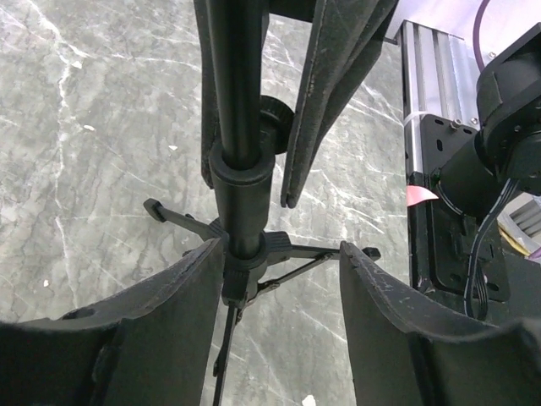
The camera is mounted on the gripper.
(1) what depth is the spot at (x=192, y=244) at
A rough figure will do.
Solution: About 27 centimeters.
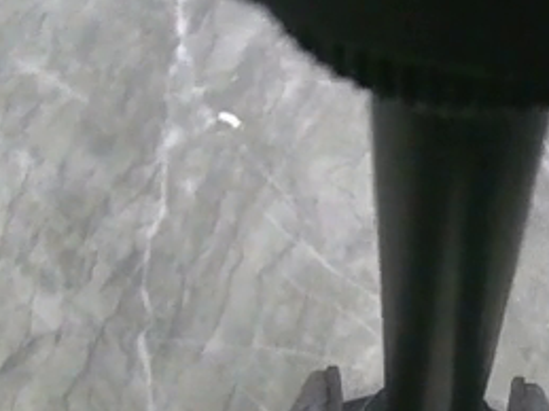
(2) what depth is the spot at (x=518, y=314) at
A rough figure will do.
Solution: About 29 centimeters.
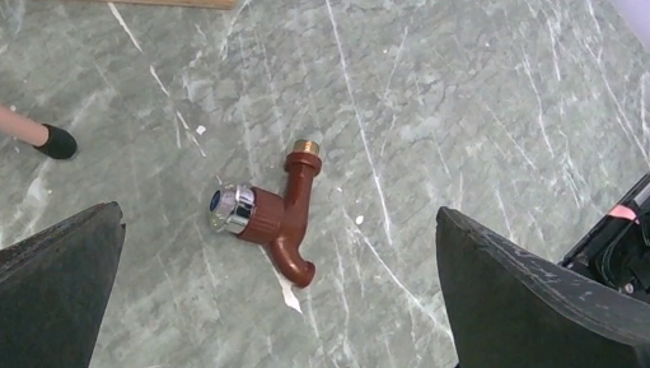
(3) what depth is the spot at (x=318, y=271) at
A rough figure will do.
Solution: About 41 centimeters.
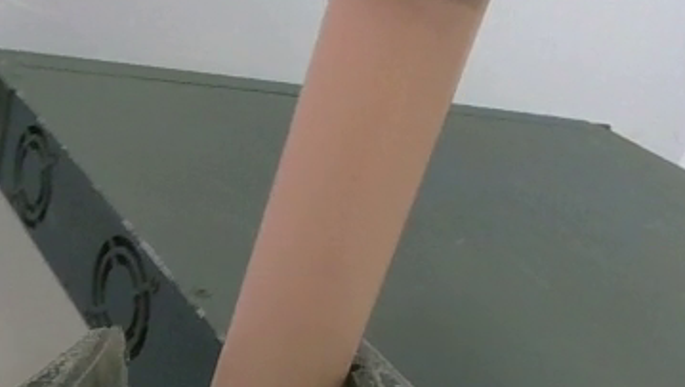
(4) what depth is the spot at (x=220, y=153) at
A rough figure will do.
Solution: About 31 centimeters.
